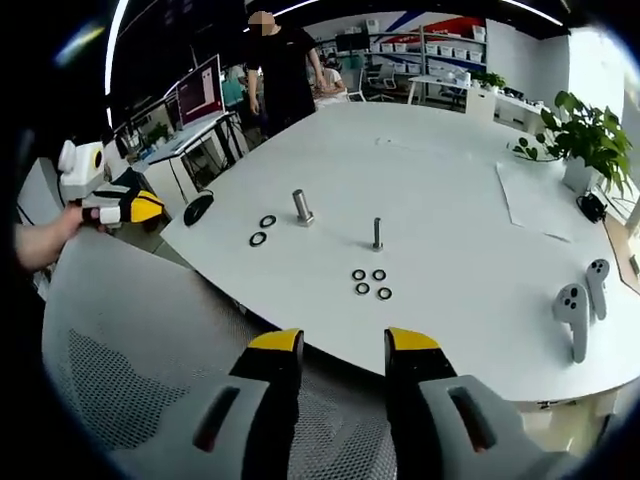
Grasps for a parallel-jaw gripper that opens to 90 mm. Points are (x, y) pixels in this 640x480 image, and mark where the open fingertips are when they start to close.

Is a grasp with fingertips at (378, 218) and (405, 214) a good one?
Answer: No

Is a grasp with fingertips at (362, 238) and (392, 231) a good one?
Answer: Yes

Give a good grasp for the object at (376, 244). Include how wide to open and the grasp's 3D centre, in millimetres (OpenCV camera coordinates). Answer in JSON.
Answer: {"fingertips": [[363, 239], [392, 229]], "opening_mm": 47, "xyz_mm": [59, -4, 306]}

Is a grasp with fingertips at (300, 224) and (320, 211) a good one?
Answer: No

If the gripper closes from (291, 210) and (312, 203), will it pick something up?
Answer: Yes

